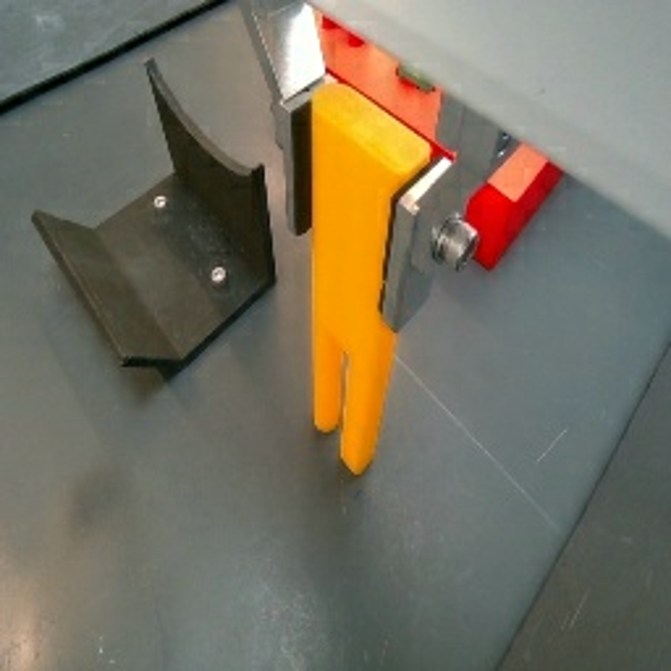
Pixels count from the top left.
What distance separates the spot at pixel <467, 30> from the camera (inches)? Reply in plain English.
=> Roughly 2.8 inches from the viewpoint.
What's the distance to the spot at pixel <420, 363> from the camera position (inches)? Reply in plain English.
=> 10.3 inches, roughly.
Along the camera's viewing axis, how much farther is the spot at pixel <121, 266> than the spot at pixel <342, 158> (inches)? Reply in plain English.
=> Looks like 6.4 inches.
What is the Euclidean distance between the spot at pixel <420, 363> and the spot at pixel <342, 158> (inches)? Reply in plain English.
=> Straight line: 6.2 inches.
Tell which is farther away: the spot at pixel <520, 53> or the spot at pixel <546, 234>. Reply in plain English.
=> The spot at pixel <546, 234> is the farther one.
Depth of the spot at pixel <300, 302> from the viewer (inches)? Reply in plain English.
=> It's roughly 11.1 inches from the lens.
